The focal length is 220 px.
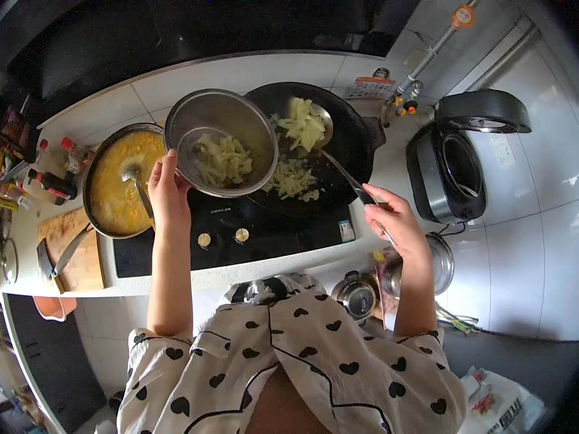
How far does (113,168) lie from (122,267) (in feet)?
0.969

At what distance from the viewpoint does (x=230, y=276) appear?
0.590 metres

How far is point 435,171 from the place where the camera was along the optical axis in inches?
21.94

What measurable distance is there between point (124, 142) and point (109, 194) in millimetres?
148

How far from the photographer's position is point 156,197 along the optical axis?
0.272m

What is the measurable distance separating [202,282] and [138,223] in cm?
24.8

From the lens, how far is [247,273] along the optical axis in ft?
1.973

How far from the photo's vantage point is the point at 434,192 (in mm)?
574

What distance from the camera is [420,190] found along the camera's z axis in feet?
2.177

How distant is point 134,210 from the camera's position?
0.445 metres

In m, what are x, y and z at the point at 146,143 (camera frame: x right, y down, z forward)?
(-0.369, -0.193, 0.470)

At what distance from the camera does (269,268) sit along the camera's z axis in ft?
2.038

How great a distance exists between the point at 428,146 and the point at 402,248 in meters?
0.465

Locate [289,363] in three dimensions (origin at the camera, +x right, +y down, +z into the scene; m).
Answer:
(0.004, 0.159, 0.202)

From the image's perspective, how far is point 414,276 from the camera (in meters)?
0.293

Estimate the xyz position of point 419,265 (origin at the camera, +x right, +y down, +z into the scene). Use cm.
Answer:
(19.4, 7.2, 28.5)
